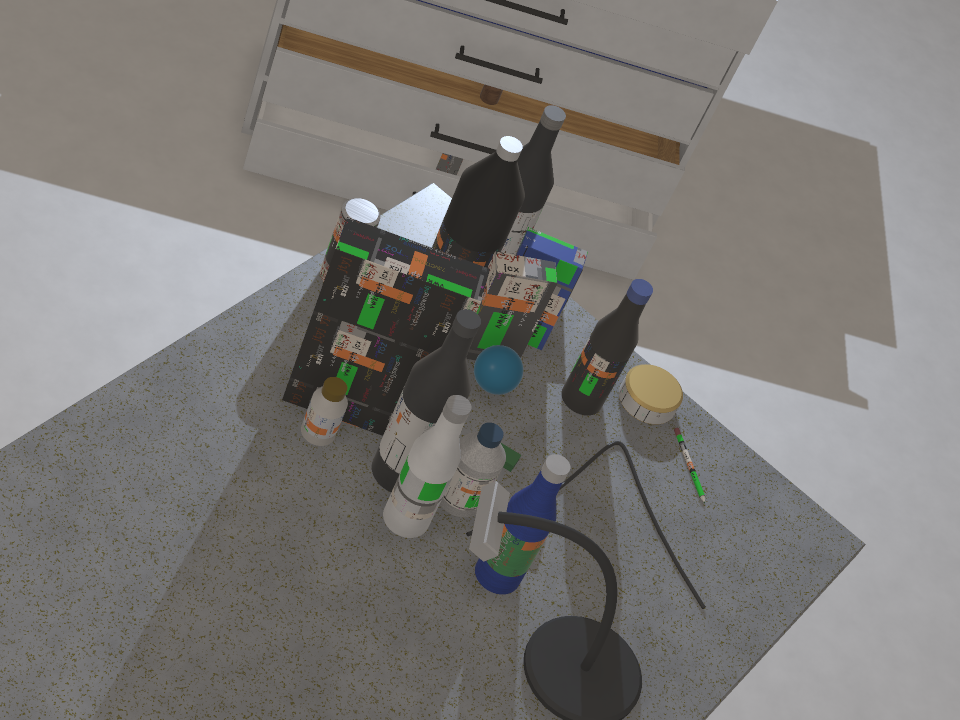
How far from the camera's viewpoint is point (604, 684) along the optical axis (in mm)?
2196

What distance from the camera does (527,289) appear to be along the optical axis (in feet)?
7.86

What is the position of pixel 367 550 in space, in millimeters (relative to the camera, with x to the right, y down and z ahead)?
(-138, 233, 2241)

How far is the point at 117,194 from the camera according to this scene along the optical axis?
337.7cm

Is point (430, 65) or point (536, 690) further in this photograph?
point (430, 65)

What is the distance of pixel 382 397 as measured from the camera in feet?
7.58

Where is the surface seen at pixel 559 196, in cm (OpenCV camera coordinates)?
(16.2, -33.3, 371.9)

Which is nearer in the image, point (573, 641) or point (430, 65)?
point (573, 641)

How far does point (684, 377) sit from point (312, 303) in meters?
1.22

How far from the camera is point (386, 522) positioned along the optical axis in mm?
2272

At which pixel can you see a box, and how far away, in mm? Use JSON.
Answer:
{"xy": [513, 302], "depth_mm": 2412}

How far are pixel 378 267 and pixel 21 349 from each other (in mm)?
1140

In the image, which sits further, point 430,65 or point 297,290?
point 430,65

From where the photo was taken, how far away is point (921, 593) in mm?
3341

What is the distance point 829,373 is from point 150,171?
1.39 meters

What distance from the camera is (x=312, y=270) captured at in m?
2.52

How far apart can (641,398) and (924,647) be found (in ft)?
3.47

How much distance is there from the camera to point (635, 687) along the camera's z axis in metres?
2.21
